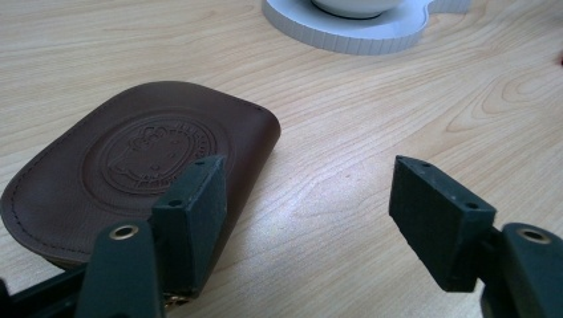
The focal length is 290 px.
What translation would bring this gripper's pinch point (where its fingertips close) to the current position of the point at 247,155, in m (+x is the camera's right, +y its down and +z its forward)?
(-0.026, -0.009, 0.022)

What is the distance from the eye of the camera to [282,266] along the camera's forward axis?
0.131 metres

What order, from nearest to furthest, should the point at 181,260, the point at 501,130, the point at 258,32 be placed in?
the point at 181,260
the point at 501,130
the point at 258,32

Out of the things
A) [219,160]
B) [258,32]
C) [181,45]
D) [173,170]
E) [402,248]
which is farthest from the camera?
[258,32]

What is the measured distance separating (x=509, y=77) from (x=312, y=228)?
0.786ft

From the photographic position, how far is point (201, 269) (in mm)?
75

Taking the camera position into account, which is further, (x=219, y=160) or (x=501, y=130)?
(x=501, y=130)

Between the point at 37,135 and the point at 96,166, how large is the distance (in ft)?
0.258

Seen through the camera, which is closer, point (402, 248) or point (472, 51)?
point (402, 248)

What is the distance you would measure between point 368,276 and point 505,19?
373mm

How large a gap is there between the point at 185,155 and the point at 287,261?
0.219 feet

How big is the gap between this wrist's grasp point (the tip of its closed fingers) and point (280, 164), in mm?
56

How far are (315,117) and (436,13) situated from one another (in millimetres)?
243

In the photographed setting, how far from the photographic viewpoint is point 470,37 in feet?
0.970

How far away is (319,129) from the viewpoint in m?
0.189

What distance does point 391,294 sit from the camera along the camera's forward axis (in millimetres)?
127

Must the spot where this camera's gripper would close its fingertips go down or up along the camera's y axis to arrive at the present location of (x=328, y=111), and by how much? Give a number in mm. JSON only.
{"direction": "up", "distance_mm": 40}

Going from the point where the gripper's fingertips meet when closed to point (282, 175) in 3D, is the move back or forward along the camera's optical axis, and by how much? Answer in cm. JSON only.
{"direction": "forward", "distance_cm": 4.9}

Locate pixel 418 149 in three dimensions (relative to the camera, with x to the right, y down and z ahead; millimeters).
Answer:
(89, -7, 186)

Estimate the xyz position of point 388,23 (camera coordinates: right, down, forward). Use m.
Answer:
(0.100, -0.128, 0.269)

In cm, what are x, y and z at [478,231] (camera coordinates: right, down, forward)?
(4.6, 1.7, 6.7)

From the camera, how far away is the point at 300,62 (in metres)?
0.237

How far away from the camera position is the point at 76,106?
0.595ft

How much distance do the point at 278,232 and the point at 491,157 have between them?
0.152 metres

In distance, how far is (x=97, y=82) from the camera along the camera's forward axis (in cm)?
19.8

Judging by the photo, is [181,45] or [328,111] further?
[181,45]

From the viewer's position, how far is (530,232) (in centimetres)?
6.3
